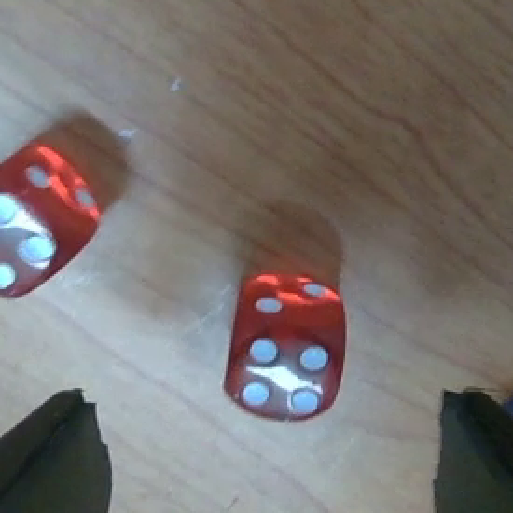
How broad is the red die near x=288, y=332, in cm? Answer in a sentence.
The span of the red die near x=288, y=332 from edge to edge is 1.6 centimetres.
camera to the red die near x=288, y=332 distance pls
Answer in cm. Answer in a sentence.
The red die near x=288, y=332 appears at a camera distance of 10.0 centimetres.
